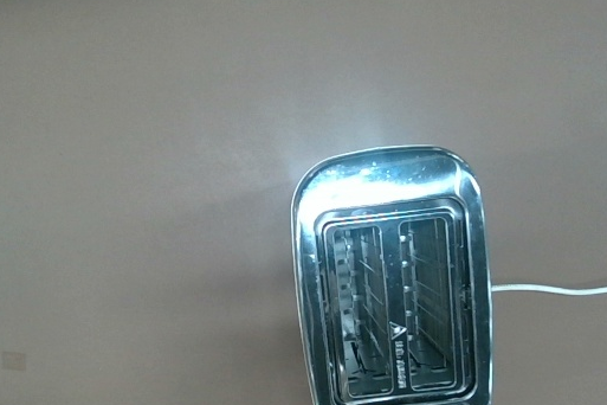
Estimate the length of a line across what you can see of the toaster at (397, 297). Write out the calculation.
Real size ≈ 15.6 cm
Opposite edges: (298, 307), (490, 289)
Size in the image = √((490 − 298)² + (307 − 289)²) = 193 px
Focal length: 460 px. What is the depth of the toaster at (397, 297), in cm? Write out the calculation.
Depth = focal length × real size / size in the image = 460 × 15.6 / 193 = 37.2 cm
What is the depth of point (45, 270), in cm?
55.1
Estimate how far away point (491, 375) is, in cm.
38.6
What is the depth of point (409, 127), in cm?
52.6
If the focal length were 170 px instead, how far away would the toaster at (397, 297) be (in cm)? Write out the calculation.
Depth = focal length × real size / size in the image = 170 × 15.6 / 193 = 13.7 cm
